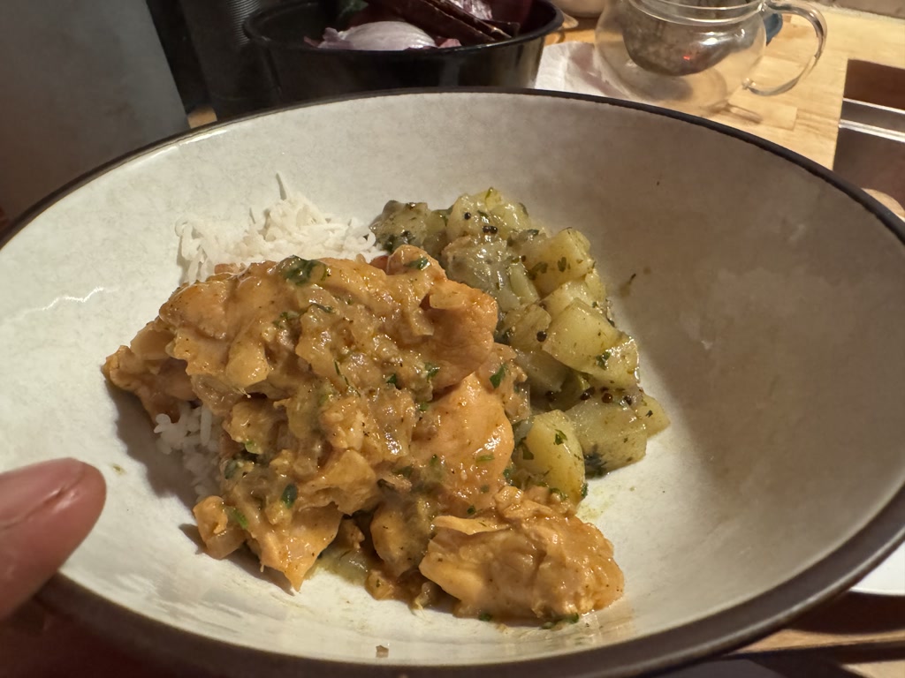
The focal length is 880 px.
longest dimension the chunk of chicken @ (522, 561)
a. 9 cm b. 5 cm
Answer:
b
What width must the gripper clear to close on the chunk of chicken @ (522, 561)?
a. 3 cm b. 7 cm c. 2 cm
Answer:
a
I'd like the distance from the camera to the chunk of chicken @ (522, 561).
a. 24 cm b. 41 cm
Answer:
a
